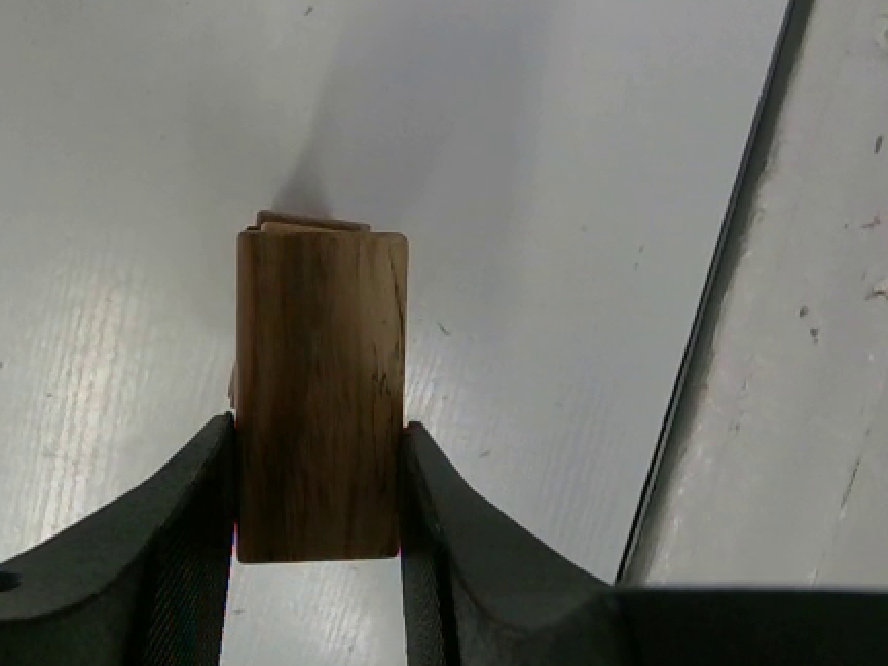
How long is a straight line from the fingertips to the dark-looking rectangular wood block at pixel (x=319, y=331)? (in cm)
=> 2.0 cm.
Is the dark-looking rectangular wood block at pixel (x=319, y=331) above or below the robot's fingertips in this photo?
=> Above.
